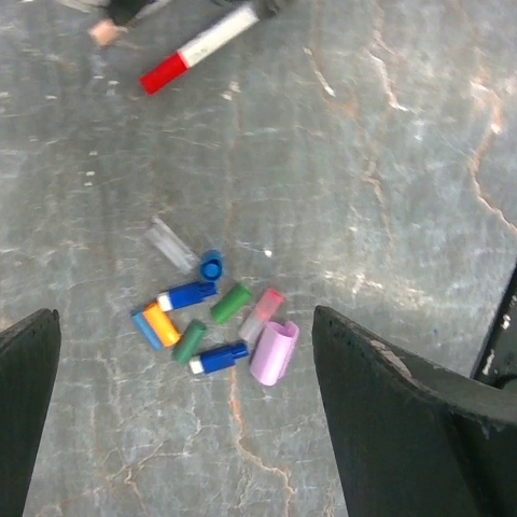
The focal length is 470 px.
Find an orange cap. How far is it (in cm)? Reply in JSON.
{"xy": [162, 325], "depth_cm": 32.4}
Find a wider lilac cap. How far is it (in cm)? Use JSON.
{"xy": [279, 333], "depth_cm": 30.9}
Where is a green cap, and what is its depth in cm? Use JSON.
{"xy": [238, 296], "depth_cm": 31.8}
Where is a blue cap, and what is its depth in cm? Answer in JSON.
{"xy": [212, 266], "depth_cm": 31.3}
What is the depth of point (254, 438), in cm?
35.0
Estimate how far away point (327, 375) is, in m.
0.132
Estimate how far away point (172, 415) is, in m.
0.351
